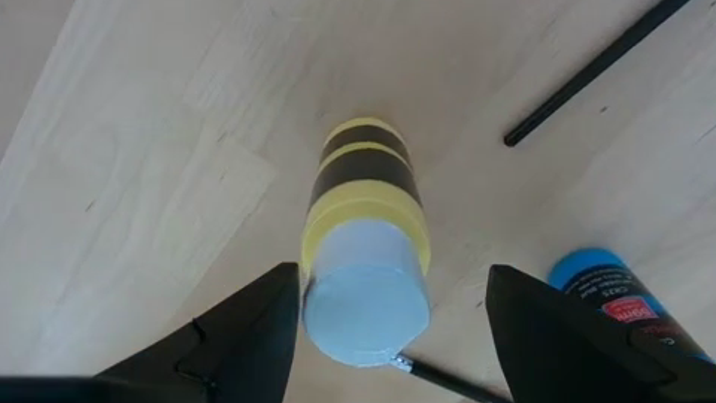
Prompt: How big is the depth gap between the spot at (669, 235) and the yellow bottle at (364, 244)?
(a) 35 centimetres (b) 65 centimetres (c) 10 centimetres (d) 19 centimetres
Response: (c) 10 centimetres

Prompt: Between the spot at (600, 184) and the spot at (212, 402), what's closest to the camera?
(a) the spot at (600, 184) (b) the spot at (212, 402)
Response: (b) the spot at (212, 402)

Prompt: Nearer to camera: the spot at (240, 58), or the spot at (130, 235)?
(a) the spot at (240, 58) (b) the spot at (130, 235)
Response: (a) the spot at (240, 58)

Prompt: So how far away from us is the spot at (518, 251) in this picture?
(a) 21 centimetres (b) 41 centimetres
Response: (a) 21 centimetres

Prompt: Estimate how far the yellow bottle at (364, 244) lies from the spot at (600, 184) in the physical scene.
(a) 13 centimetres (b) 126 centimetres (c) 28 centimetres (d) 60 centimetres
Response: (a) 13 centimetres

Prompt: What distance is there between the spot at (212, 402) and the spot at (518, 251)?
(a) 17 centimetres (b) 8 centimetres (c) 12 centimetres
Response: (a) 17 centimetres

Prompt: If I'm looking through this camera, how far away is the spot at (555, 117)?
(a) 10 centimetres (b) 5 centimetres (c) 18 centimetres
Response: (c) 18 centimetres

